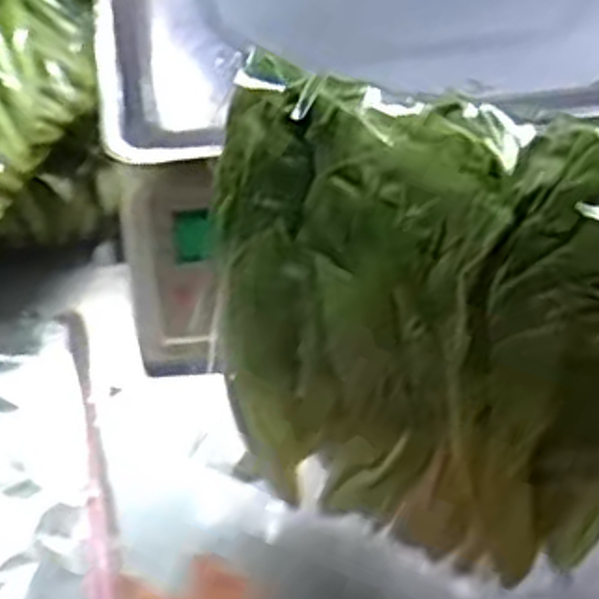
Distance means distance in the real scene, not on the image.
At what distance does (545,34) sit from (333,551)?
30.6cm

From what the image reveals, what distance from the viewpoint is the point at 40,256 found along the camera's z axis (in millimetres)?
647

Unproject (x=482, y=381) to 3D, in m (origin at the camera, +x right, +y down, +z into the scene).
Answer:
(0.066, 0.029, 0.413)

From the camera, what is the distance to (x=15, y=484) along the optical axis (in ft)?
1.900

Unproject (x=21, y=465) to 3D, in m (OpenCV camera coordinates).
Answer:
(-0.148, 0.088, 0.582)

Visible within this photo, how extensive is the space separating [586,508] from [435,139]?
0.504 feet

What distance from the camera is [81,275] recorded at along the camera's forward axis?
0.645 m

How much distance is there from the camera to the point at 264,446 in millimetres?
495

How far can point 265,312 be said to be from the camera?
1.480 ft

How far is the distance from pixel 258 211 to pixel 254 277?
1.07 inches

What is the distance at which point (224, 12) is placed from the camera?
63.0 cm

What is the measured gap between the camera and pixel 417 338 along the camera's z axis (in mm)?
419

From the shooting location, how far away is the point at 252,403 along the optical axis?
0.482m

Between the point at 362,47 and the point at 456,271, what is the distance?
9.88 inches

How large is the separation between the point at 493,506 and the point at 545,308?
85mm

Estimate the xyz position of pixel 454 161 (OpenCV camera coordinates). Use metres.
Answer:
(0.055, -0.050, 0.399)

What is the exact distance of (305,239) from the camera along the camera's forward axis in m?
0.431
